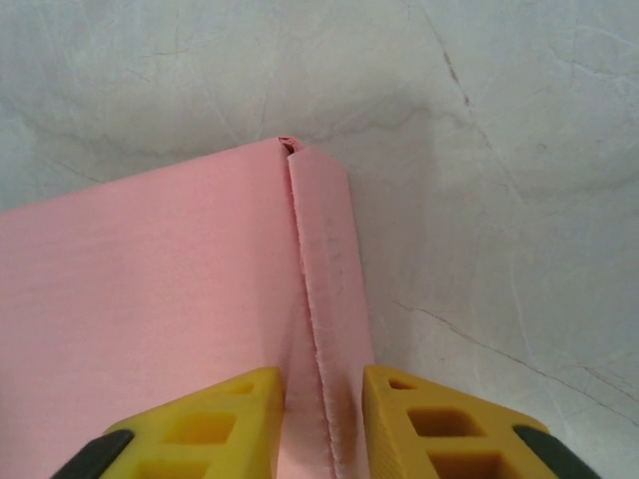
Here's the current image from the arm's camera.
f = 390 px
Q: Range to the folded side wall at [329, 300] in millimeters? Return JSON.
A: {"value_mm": 90}
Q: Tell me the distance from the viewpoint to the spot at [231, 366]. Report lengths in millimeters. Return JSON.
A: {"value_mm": 97}
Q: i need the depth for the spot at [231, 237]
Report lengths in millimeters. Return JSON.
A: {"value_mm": 95}
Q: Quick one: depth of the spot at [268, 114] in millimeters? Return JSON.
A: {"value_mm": 135}
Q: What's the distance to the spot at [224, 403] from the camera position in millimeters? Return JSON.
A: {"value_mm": 72}
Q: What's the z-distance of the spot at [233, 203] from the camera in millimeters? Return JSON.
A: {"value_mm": 95}
